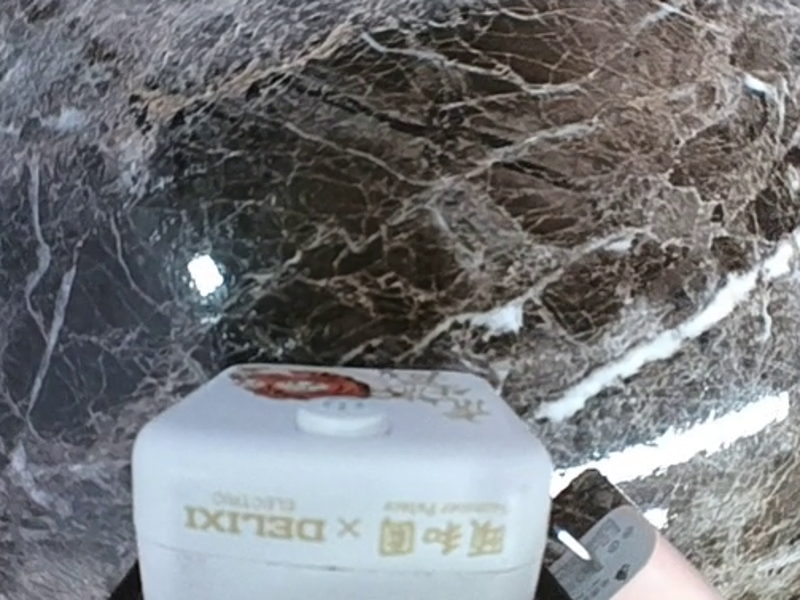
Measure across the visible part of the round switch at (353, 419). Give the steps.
True span: about 1.2 cm
Endpoints: (296, 419), (387, 419)
Span in pixels = 387 - 296 = 91 px
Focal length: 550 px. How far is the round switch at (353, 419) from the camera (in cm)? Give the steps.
Distance = focal length * true span / span in pixels = 550 * 1.2 / 91 = 7.3 cm
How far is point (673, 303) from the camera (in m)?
0.11
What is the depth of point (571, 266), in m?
0.11
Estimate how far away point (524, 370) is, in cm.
11.6
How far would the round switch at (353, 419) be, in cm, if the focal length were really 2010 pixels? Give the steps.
Distance = focal length * true span / span in pixels = 2010 * 1.2 / 91 = 26.5 cm
